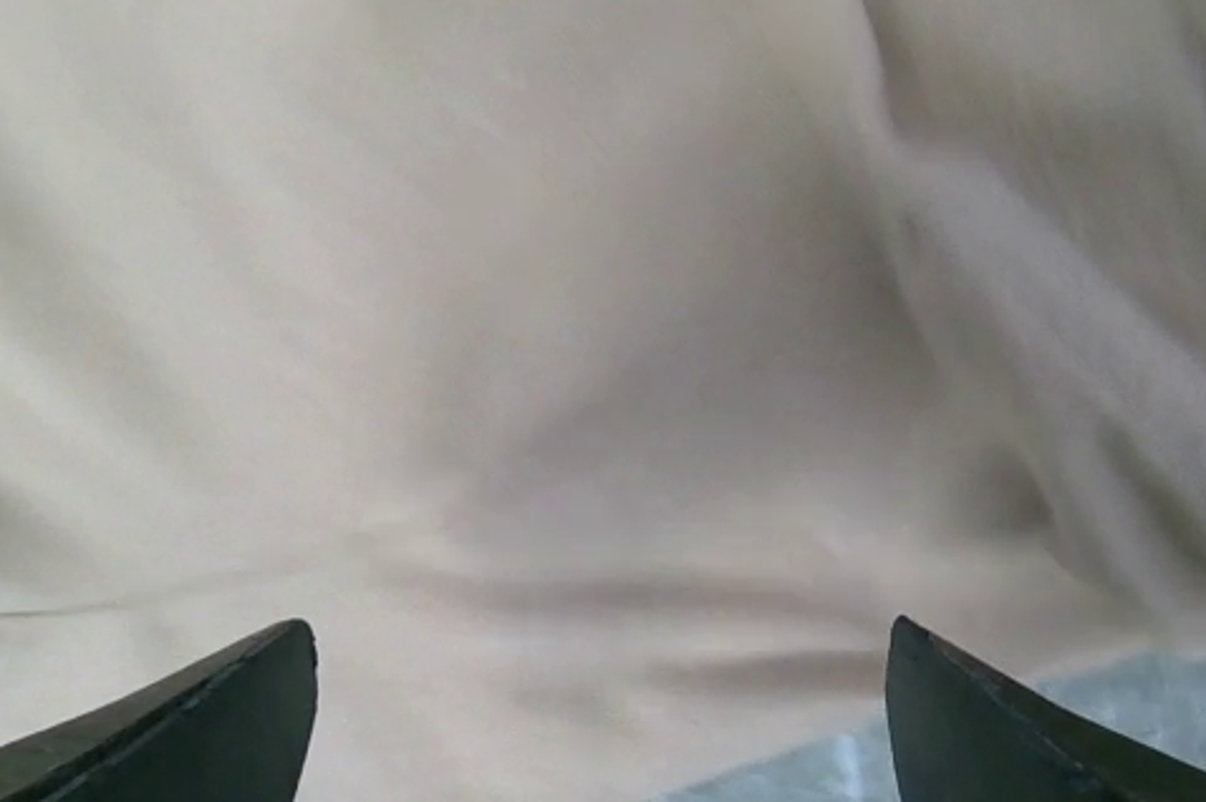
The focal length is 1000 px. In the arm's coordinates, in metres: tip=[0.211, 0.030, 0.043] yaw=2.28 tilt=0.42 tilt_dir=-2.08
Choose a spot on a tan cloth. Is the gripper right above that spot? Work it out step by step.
Tan cloth: pixel (596, 316)
Where the gripper would land: (634, 531)
Error right in the picture ≈ -0.007 m
Error up in the picture ≈ 0.040 m
Picture right, in the arm's axes = (cos(yaw), sin(yaw)) = (cos(2.28), sin(2.28)) = (-0.651, 0.759)
Picture up, in the arm's axes = (-sin(yaw), cos(yaw)) = (-0.759, -0.651)
Move = error right × picture right + error up × picture up = -0.007 × (-0.651, 0.759) + 0.040 × (-0.759, -0.651) = (-0.026, -0.031) m
Target = tip + move = (0.211, 0.030) + (-0.026, -0.031) = (0.185, -0.001) m
Distance to move = √((-0.026)² + (-0.031)²) = 0.040 m
Lined up (within 0.02 m)? 0.040 ≥ 0.02, so no
